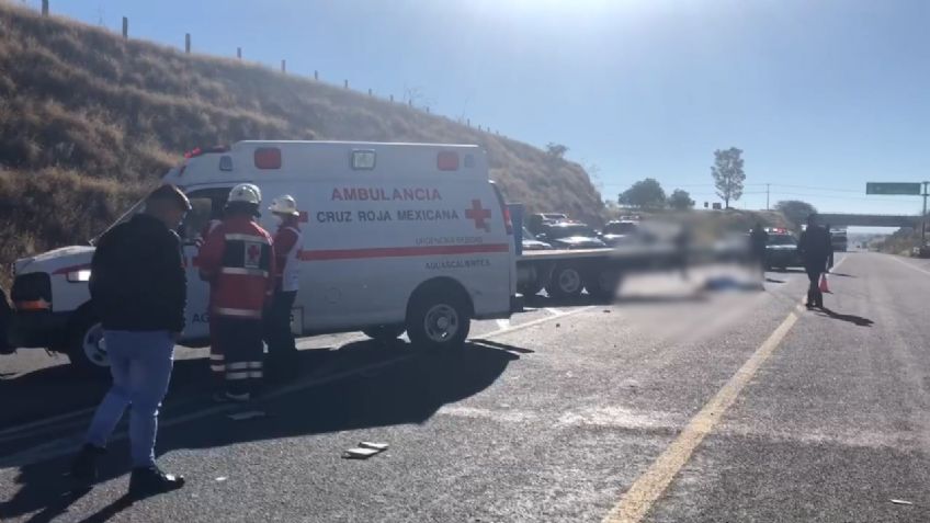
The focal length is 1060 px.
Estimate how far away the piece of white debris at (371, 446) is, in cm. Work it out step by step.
Endpoints: (358, 444), (389, 446)
True size ~ 23.1 cm
Size in pixels = sqrt((389 - 358)**2 + (446 - 444)**2) = 31 px
Distance from the camera = focal length * true size / size in pixels = 1060 * 23.1 / 31 = 789.9 cm
